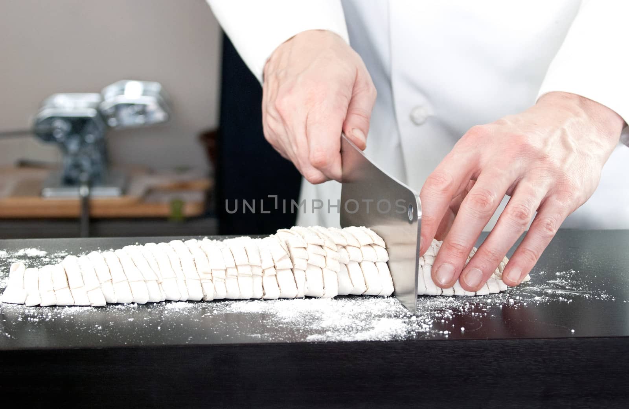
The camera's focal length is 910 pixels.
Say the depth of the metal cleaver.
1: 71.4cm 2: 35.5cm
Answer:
1
